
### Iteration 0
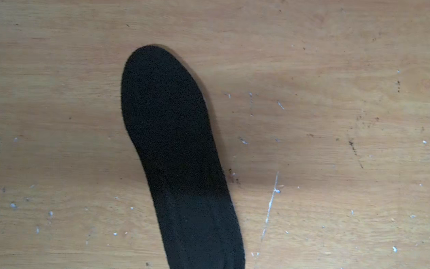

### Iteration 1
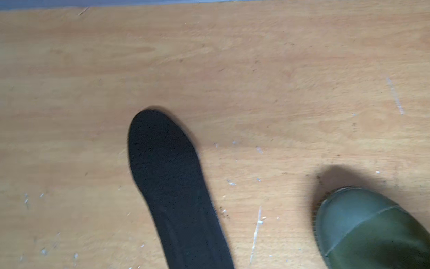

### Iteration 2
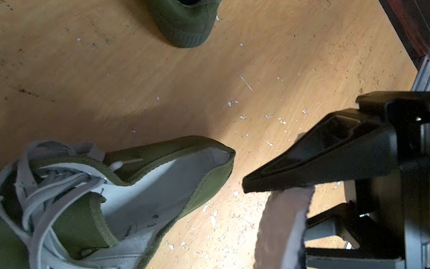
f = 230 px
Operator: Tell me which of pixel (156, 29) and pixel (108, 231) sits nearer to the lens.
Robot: pixel (108, 231)
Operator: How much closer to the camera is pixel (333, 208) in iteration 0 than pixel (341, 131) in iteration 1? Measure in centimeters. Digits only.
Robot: 7.1
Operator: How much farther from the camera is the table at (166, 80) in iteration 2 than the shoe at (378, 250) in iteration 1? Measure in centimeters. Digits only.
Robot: 12.9
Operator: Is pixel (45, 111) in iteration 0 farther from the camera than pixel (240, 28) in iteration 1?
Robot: No
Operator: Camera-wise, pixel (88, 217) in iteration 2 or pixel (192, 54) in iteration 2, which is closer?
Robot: pixel (88, 217) in iteration 2
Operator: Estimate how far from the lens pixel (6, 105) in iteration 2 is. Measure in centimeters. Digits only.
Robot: 25.1
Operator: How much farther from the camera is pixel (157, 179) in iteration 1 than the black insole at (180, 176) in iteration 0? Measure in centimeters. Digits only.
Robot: 6.1
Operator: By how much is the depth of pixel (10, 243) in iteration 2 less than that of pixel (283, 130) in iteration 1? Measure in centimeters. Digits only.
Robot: 8.1
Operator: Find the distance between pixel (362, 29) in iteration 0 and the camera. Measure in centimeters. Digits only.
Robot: 23.0
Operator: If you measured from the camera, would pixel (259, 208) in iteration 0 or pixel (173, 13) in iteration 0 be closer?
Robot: pixel (259, 208) in iteration 0
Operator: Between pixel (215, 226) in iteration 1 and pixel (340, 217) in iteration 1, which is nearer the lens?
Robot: pixel (340, 217) in iteration 1
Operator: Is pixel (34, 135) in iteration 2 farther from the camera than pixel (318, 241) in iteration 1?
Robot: Yes
